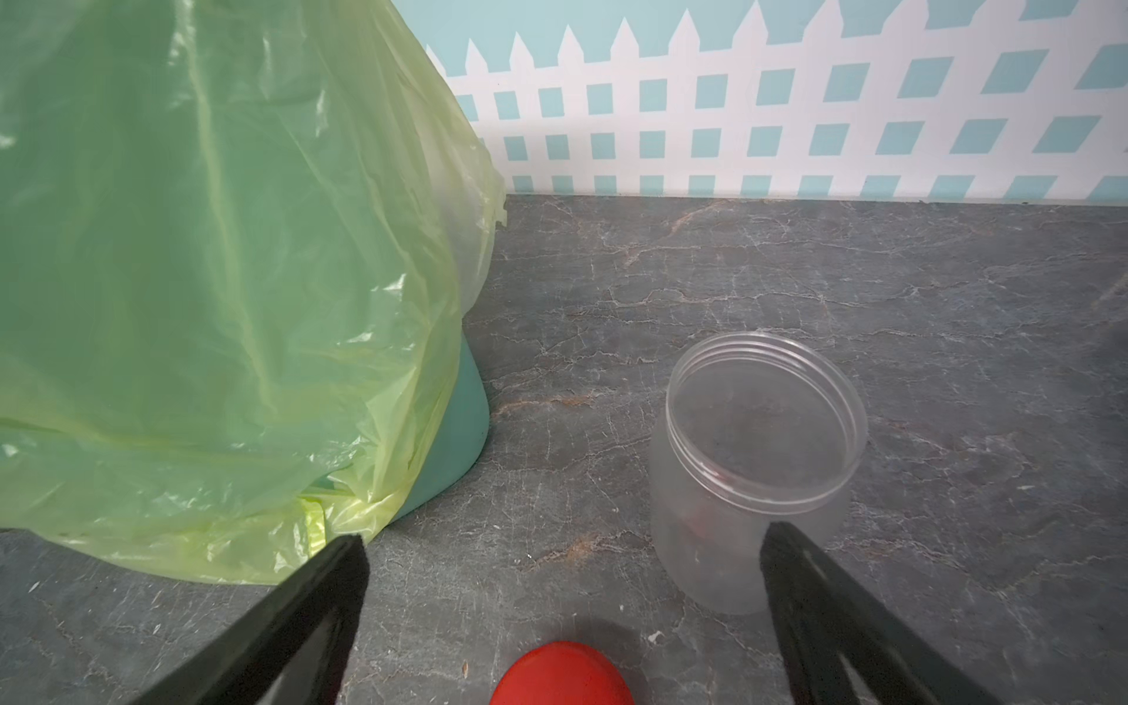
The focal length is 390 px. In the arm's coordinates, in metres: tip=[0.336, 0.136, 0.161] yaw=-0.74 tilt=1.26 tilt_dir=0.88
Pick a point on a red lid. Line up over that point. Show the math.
Red lid: at (561, 671)
Spot straight below the gripper: (601, 664)
Error right in the picture ≈ -0.018 m
Error up in the picture ≈ -0.003 m
Picture right, in the arm's axes = (cos(yaw), sin(yaw)) = (cos(-0.74), sin(-0.74)) = (0.738, -0.674)
Picture up, in the arm's axes = (-sin(yaw), cos(yaw)) = (0.674, 0.738)
Move = error right * picture right + error up * picture up = -0.018 * (0.738, -0.674) + (-0.003) * (0.674, 0.738) = (-0.015, 0.010) m
Goal = tip + move = (0.336, 0.136) + (-0.015, 0.010) = (0.321, 0.146) m
Length of the move = sqrt((-0.015)^2 + 0.010^2) = 0.018 m
Lined up before the move (within 0.02 m)? 0.018 < 0.02, so yes
